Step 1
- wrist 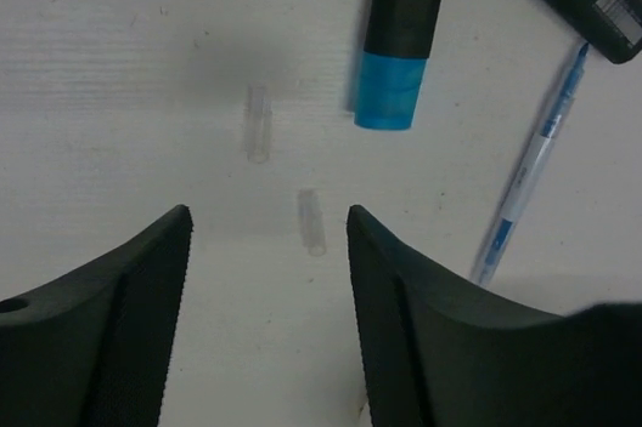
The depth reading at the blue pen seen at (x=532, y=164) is 23.3 cm.
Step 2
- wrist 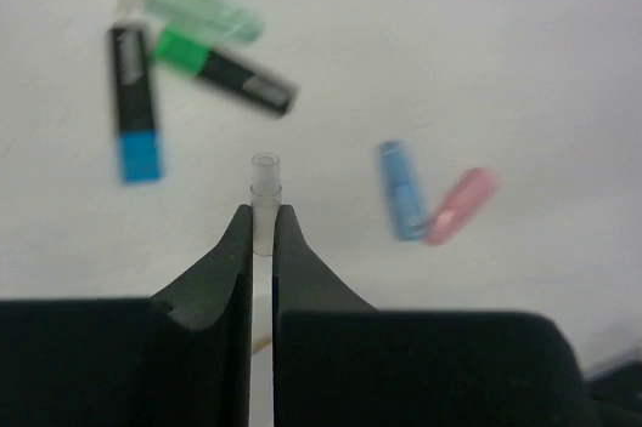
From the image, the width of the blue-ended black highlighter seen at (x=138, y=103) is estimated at 2.5 cm.
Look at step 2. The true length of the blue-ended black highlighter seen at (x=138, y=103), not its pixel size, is 10.5 cm.
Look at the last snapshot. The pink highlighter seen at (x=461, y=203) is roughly 3.1 cm across.
